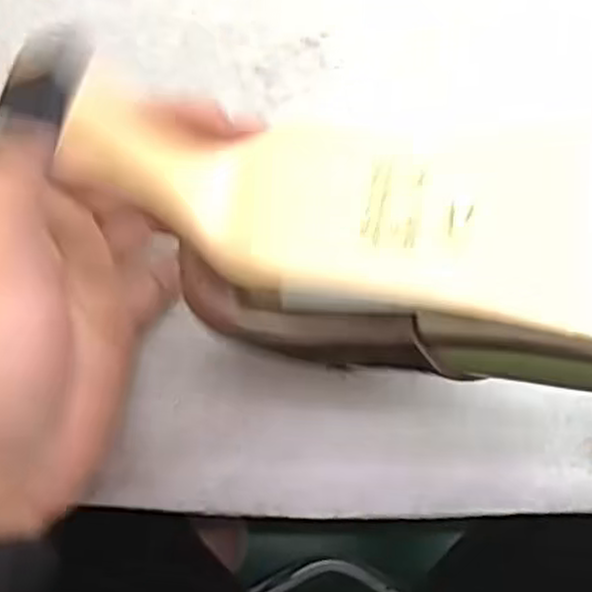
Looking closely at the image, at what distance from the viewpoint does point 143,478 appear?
30.7 centimetres

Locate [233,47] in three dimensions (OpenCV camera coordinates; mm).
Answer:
(-29, -114, 347)

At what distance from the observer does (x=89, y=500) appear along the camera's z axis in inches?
11.69

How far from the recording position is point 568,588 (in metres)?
0.491

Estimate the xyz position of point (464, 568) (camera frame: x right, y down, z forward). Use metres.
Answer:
(0.105, 0.173, 0.516)

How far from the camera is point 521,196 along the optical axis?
6.97 inches

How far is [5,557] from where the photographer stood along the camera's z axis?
23.0 cm

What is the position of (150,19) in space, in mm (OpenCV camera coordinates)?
(-68, -128, 346)

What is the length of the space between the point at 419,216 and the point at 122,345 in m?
0.138

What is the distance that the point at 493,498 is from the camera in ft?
1.031

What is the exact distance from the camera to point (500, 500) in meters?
0.314

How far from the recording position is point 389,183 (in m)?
0.188

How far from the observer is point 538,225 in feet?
0.569
